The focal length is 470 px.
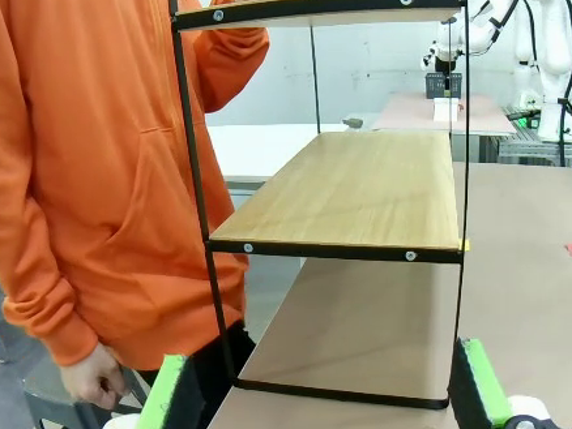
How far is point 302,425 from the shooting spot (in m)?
0.384

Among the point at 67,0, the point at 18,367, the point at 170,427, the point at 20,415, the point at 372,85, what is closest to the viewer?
the point at 170,427

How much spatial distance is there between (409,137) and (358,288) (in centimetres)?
22.1

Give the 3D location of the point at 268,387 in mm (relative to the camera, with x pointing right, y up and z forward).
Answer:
(-17, -166, 431)

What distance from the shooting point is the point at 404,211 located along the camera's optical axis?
39.2cm

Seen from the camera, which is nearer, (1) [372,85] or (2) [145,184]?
(2) [145,184]

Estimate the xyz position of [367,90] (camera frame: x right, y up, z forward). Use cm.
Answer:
(62.3, 95.7, 350.0)

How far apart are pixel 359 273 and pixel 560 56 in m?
1.647

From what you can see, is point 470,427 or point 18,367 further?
point 18,367

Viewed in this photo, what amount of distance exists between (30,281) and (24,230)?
0.183 ft

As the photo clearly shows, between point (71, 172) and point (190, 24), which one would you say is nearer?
point (190, 24)

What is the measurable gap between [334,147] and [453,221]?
0.893 feet

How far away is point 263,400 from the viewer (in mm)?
419

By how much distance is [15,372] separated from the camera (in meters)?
1.722

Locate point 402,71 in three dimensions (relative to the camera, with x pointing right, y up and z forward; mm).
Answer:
(874, 1088, 3367)

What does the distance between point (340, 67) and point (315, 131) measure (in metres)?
2.146

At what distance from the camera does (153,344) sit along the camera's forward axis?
0.568m

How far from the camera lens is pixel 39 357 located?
182.0 centimetres

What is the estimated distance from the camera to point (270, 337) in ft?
1.679

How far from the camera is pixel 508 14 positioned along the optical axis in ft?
5.298

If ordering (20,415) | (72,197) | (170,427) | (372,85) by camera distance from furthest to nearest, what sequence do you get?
1. (372,85)
2. (20,415)
3. (72,197)
4. (170,427)

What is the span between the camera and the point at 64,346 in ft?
1.540

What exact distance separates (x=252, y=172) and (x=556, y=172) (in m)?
0.711
